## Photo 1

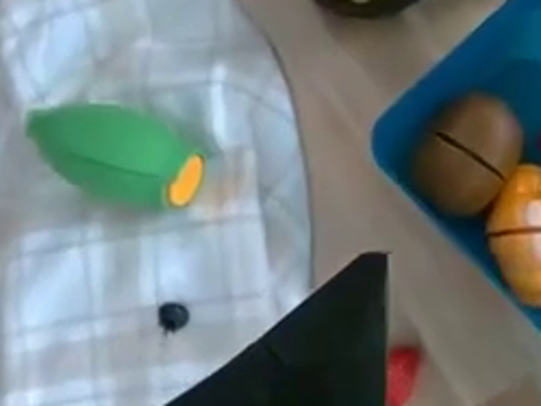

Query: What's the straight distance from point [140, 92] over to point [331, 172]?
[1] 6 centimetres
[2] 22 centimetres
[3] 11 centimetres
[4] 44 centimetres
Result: 3
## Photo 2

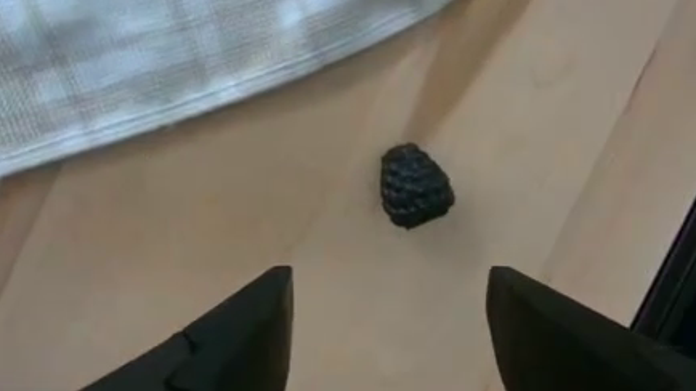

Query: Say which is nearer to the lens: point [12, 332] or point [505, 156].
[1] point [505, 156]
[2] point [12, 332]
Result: 2
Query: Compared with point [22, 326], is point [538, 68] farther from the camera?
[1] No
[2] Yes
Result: 2
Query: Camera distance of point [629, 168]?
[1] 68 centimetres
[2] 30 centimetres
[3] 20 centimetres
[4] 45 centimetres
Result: 3
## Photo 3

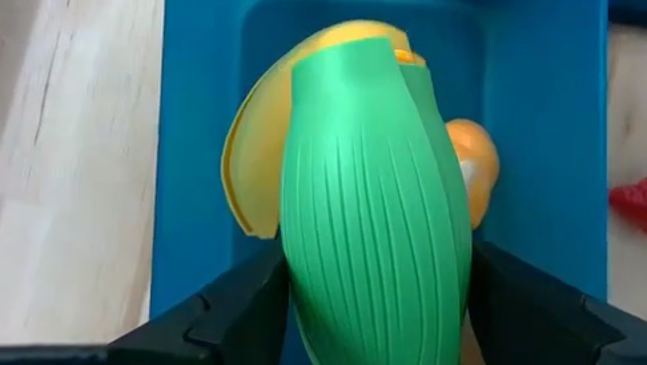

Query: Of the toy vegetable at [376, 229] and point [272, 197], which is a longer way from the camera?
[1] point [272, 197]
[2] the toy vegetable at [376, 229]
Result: 1
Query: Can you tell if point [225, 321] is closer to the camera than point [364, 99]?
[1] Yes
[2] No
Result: 1
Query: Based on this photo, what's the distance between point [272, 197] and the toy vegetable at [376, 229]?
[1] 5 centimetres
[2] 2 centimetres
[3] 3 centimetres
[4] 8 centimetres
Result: 4
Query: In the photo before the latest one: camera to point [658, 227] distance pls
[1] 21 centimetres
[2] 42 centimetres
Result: 1
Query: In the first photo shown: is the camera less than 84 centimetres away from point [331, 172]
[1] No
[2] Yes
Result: 2
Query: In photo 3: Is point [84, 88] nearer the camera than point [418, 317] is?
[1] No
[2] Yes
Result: 1
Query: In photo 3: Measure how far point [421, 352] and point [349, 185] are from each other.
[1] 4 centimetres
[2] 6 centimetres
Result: 1
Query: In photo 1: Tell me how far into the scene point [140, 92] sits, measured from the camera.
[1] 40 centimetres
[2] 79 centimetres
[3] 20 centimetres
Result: 1
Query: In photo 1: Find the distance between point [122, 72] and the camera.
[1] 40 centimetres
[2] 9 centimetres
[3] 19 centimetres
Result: 1
